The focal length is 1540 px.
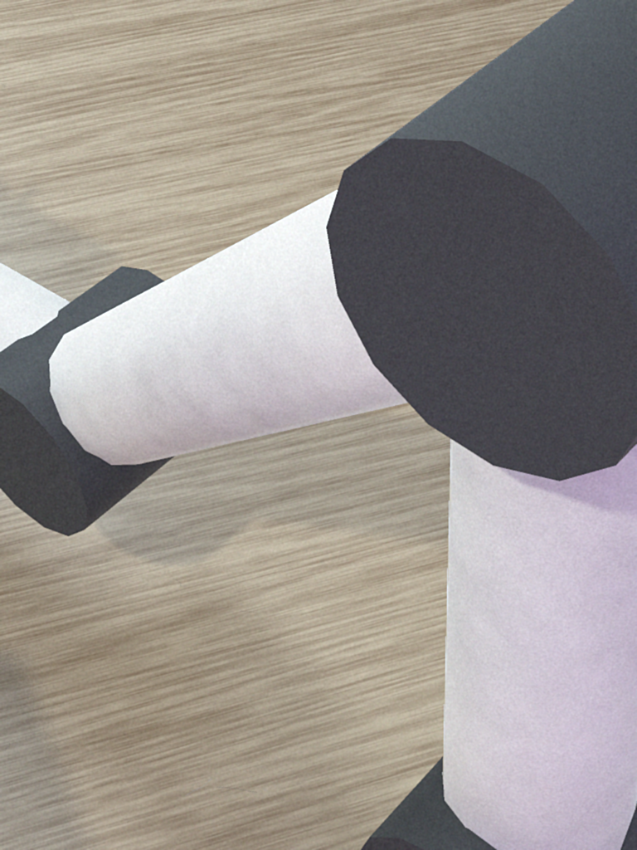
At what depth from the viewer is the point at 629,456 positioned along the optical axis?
31.6 centimetres

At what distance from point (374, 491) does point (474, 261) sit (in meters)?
0.431

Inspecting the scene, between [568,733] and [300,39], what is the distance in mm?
641

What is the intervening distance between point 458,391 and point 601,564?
63 millimetres

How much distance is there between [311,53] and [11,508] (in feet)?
1.241

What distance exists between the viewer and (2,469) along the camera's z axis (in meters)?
0.603

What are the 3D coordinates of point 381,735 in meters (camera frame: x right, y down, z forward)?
(0.025, 0.125, 0.620)

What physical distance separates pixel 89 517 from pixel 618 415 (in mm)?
335

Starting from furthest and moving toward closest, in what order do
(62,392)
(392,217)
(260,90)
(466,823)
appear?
(260,90) → (62,392) → (466,823) → (392,217)

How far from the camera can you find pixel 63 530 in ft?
1.956

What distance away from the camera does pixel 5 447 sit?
0.588 m

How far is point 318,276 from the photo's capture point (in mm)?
357

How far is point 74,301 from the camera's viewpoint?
1.963ft

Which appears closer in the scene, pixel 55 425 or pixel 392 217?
pixel 392 217

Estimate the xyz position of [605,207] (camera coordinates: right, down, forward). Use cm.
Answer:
(4.8, -3.6, 25.8)

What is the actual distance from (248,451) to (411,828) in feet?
0.982

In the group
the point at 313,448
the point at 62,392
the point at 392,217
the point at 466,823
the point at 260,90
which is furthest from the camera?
the point at 260,90

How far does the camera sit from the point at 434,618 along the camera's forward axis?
65.8 centimetres

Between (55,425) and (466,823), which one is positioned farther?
(55,425)

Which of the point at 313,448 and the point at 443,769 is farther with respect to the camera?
the point at 313,448

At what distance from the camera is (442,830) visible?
0.440 meters

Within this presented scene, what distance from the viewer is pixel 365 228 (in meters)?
0.293

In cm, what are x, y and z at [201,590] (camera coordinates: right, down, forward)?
(-5.0, 7.1, 66.5)
